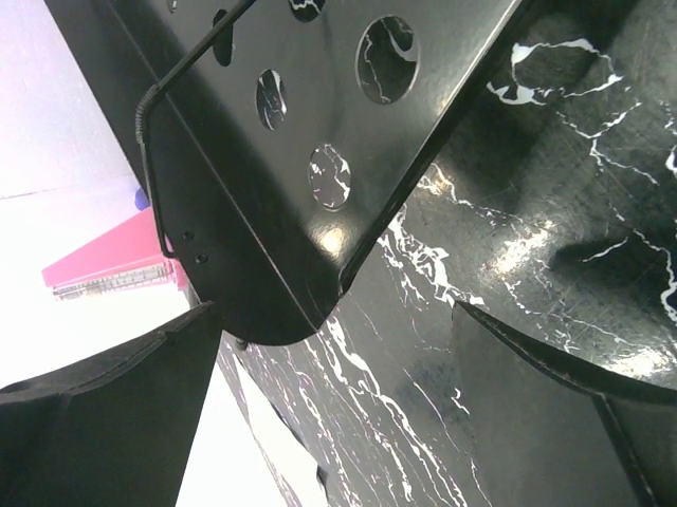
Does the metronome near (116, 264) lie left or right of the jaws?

left

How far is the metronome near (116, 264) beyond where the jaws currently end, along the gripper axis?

About 22.1 cm, forward only.

